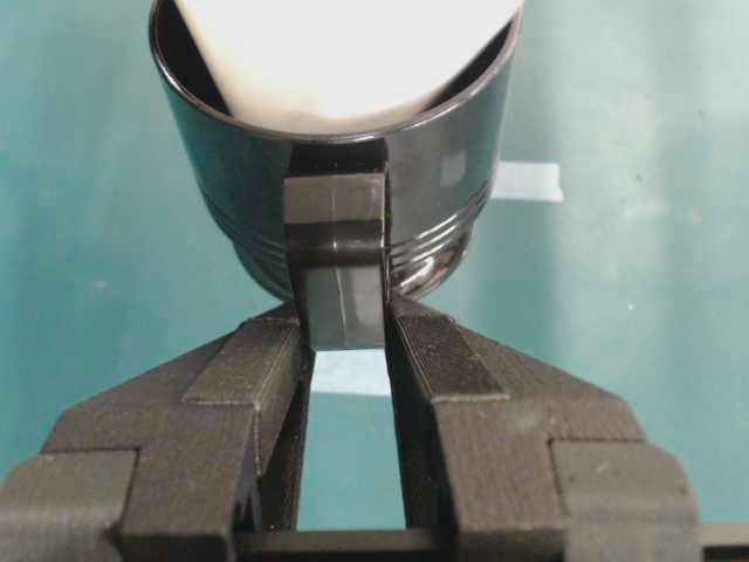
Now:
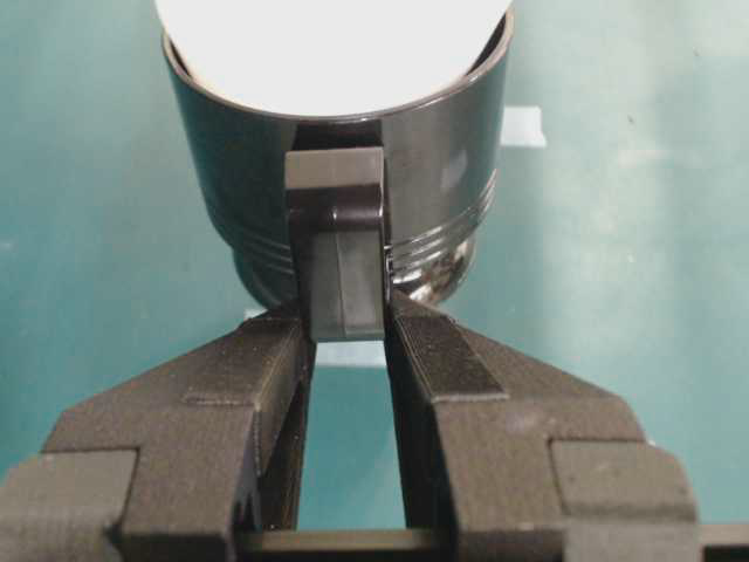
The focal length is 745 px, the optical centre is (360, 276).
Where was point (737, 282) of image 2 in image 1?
[722, 328]
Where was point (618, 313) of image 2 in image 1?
[618, 354]
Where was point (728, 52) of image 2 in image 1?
[730, 109]
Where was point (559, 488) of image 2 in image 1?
on the gripper
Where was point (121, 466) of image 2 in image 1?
on the gripper
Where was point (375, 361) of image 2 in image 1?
hidden
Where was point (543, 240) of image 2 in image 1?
[557, 288]
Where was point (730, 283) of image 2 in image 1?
[716, 329]
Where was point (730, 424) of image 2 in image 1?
[707, 452]
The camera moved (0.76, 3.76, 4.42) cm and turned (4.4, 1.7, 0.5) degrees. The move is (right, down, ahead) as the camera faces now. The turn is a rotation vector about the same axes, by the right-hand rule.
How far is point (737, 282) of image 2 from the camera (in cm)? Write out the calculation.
Same point in image 1: (722, 328)
Lens distortion: small
Without the rotation = (722, 328) rotated by (-4.4, -1.7, -0.5) degrees = (699, 382)
Shift in y = 382 - 282 = 100 px
Pixels from centre = 382 - 276 = 106 px
Depth = (focal length · move down - pixels from centre · move ahead) / shift = (745 · 3.76 - 106 · 4.42) / 100 = (2801.2 - 468.52) / 100 = 2332.68 / 100 = 23.3 cm
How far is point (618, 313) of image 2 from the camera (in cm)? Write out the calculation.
Same point in image 1: (618, 354)
Lens distortion: small
Without the rotation = (618, 354) rotated by (-4.4, -1.7, -0.5) degrees = (597, 409)
Shift in y = 409 - 313 = 96 px
Pixels from centre = 409 - 276 = 133 px
Depth = (focal length · move down - pixels from centre · move ahead) / shift = (745 · 3.76 - 133 · 4.42) / 96 = (2801.2 - 587.86) / 96 = 2213.34 / 96 = 23.1 cm
